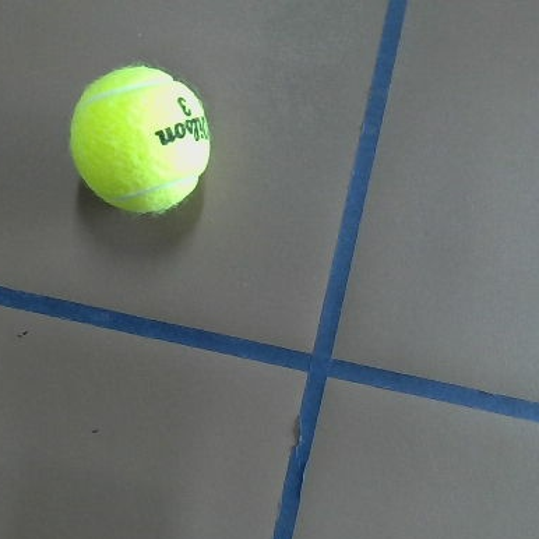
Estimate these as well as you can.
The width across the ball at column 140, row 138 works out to 7 cm.
